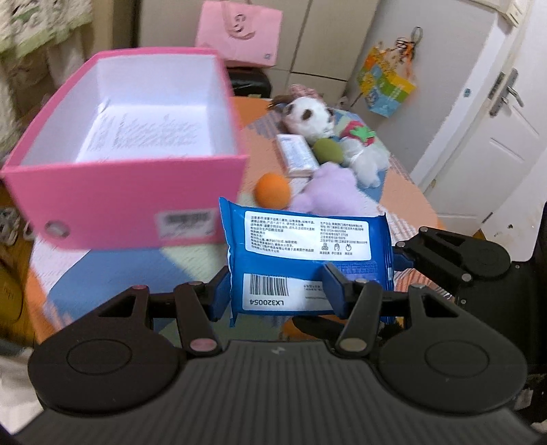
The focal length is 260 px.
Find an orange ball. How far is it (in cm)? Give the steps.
Position in the image: (274, 190)
Edge pixels: (253, 188), (291, 193)
Size in pixels = √((291 − 253)² + (193 − 188)²) = 38 px
Real size ≈ 4.3 cm
Distance = focal length × real size ÷ size in pixels = 260 × 4.3 ÷ 38 = 29.4 cm
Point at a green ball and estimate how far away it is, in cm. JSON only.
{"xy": [328, 152], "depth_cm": 36.0}
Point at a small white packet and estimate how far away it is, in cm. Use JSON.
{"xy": [296, 156], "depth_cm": 34.7}
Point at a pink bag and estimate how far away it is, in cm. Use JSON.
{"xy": [239, 34], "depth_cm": 79.9}
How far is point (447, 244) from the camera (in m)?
0.16
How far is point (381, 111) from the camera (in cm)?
92.8
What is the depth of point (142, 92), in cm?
35.3
